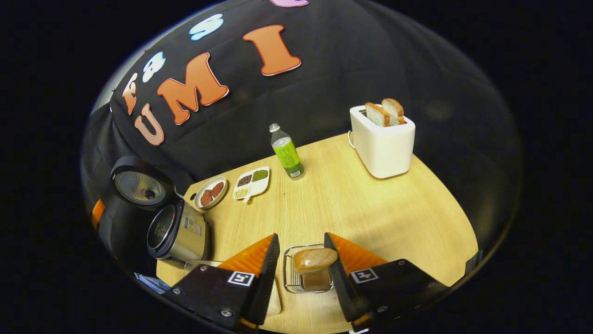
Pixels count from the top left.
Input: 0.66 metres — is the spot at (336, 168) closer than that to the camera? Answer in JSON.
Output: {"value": true}
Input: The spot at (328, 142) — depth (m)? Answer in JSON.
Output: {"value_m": 0.598}
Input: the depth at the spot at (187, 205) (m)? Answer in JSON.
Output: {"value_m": 0.349}
